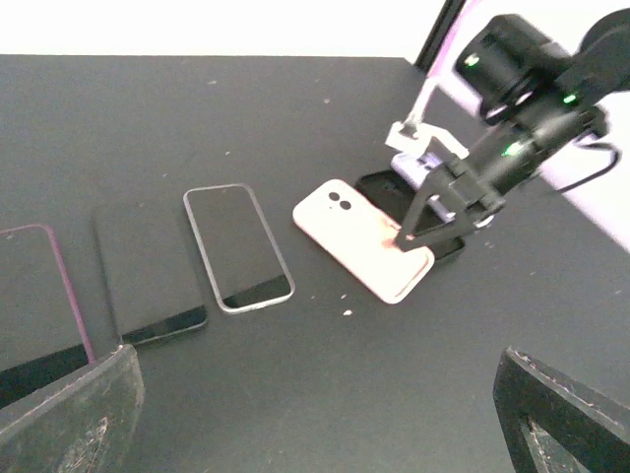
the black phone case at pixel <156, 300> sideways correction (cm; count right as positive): -13.6
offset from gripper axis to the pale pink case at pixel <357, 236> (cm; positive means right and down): (4.2, 11.3)
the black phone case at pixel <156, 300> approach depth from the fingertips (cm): 19.3
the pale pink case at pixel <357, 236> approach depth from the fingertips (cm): 32.2
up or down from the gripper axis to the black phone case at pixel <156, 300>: down
